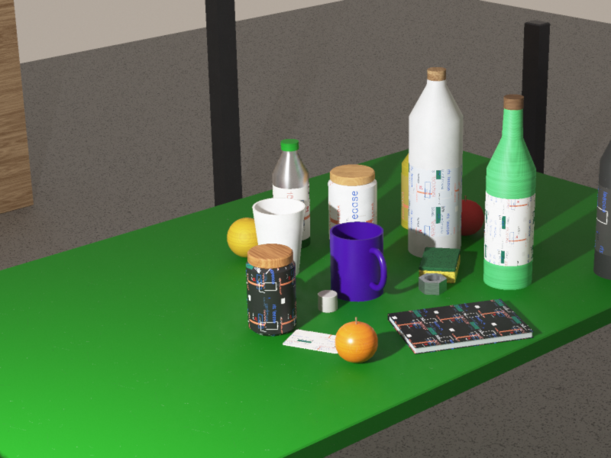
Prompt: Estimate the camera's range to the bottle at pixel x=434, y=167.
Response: About 7.2 feet.

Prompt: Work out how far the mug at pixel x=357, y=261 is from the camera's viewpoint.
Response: About 6.8 feet.

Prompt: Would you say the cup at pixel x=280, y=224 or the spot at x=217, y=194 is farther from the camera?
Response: The spot at x=217, y=194.

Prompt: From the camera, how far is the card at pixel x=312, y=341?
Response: About 6.4 feet.

